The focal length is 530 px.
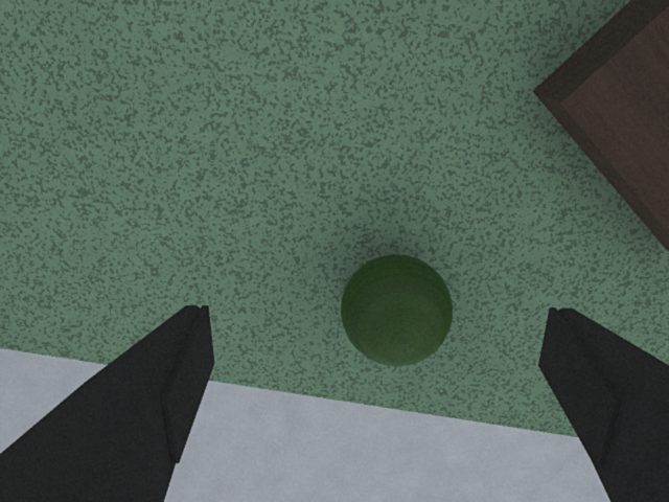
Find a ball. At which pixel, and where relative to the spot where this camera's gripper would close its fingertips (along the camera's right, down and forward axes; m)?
(396, 310), offset (0.012, 0.000, 0.056)

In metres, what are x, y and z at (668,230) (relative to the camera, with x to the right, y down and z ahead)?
(0.123, -0.008, 0.197)

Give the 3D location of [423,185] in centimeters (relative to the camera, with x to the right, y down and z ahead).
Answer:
(3.6, -2.6, 21.7)

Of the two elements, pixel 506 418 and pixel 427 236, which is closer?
pixel 427 236

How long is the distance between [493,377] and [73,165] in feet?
0.684

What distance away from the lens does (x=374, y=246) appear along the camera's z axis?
0.228 m

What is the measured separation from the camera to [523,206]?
0.221 m

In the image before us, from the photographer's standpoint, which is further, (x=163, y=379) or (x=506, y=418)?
(x=506, y=418)

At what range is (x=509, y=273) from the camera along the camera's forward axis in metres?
0.234

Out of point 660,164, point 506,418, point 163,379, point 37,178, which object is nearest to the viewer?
point 163,379

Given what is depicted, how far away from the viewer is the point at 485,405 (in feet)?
0.868

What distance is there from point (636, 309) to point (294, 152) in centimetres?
16.9

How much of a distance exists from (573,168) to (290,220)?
11.6 cm

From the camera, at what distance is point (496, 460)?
118.3 centimetres

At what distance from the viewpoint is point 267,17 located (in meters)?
0.190

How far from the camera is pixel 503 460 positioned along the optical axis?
1184 millimetres

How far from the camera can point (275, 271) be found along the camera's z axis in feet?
0.761

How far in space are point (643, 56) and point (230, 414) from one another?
107.8 cm
